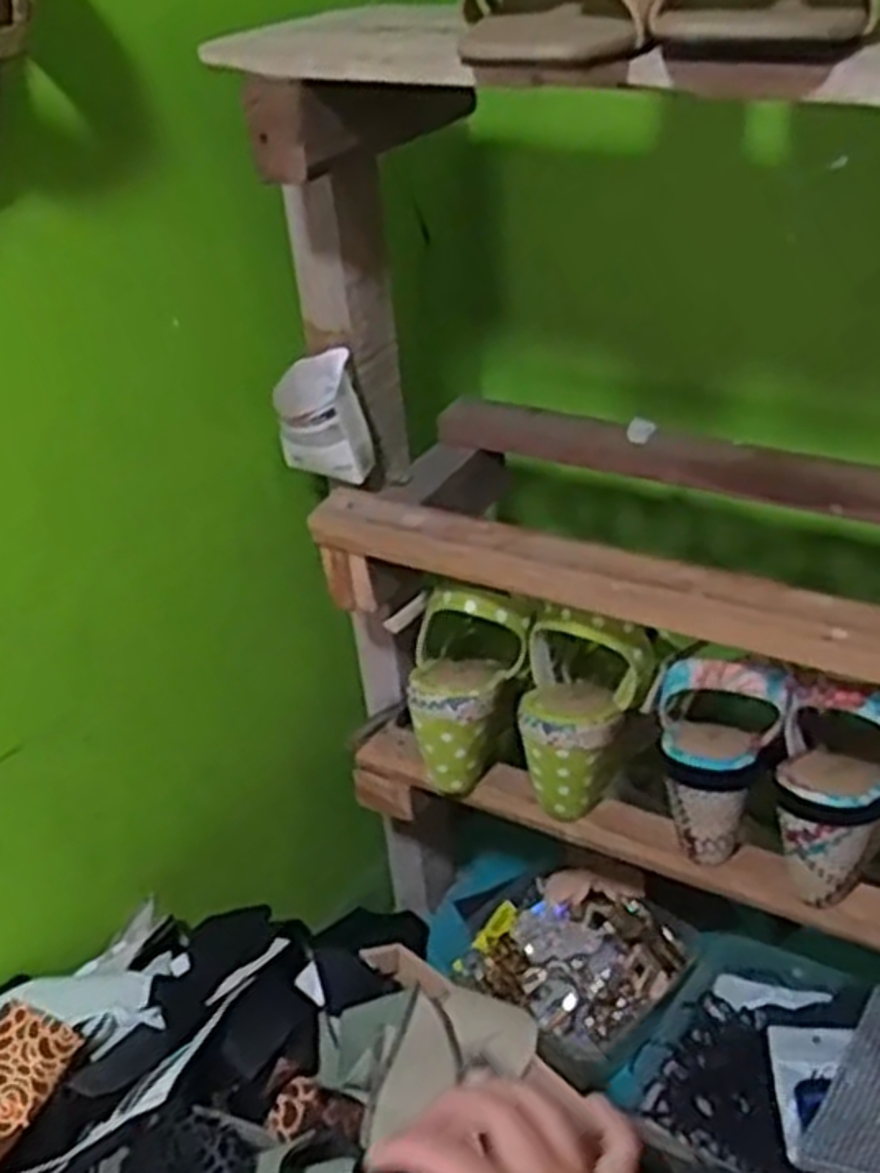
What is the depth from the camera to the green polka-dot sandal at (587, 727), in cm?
74.4
